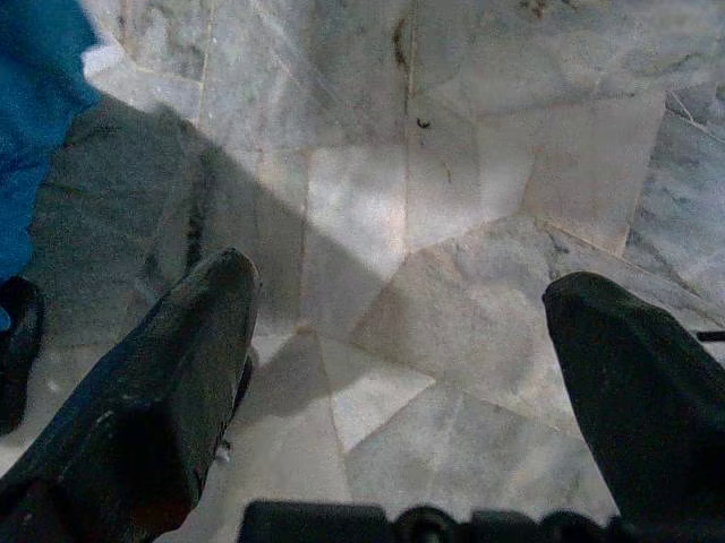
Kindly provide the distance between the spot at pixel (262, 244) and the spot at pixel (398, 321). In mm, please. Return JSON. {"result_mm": 228}
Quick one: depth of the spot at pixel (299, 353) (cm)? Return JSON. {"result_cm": 65.2}
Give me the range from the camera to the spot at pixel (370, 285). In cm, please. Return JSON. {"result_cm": 68.0}
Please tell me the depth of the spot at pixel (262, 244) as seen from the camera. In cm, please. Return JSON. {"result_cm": 65.3}
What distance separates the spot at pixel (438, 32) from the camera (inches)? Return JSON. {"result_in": 29.0}
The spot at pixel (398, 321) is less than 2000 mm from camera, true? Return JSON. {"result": true}
